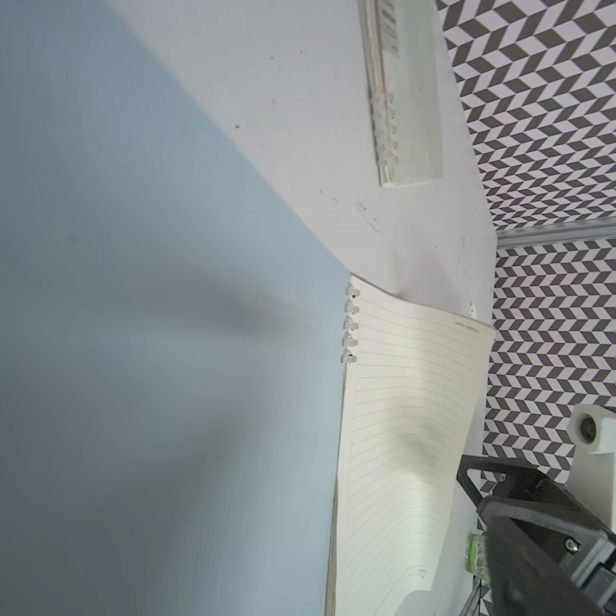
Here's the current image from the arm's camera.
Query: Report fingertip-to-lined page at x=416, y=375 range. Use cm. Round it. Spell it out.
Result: twenty-three centimetres
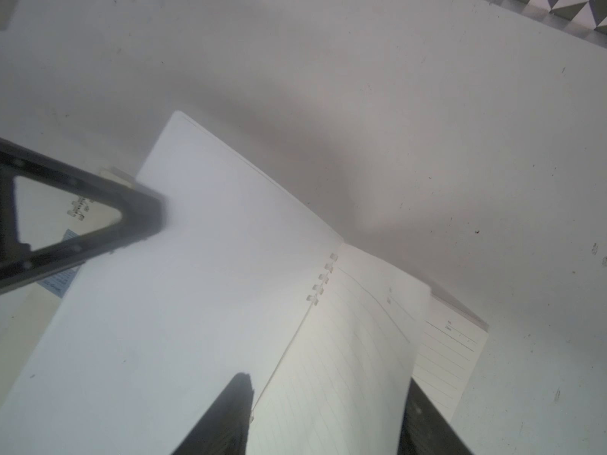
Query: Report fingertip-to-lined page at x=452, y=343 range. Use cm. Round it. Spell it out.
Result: eighteen centimetres
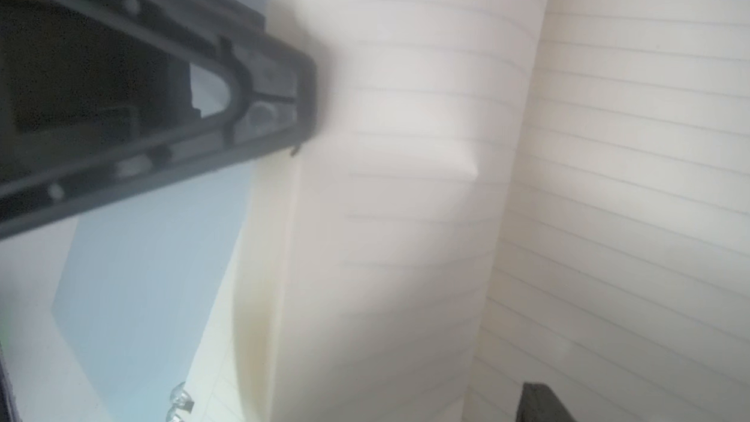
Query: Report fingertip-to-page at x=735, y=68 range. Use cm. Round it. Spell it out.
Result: eleven centimetres
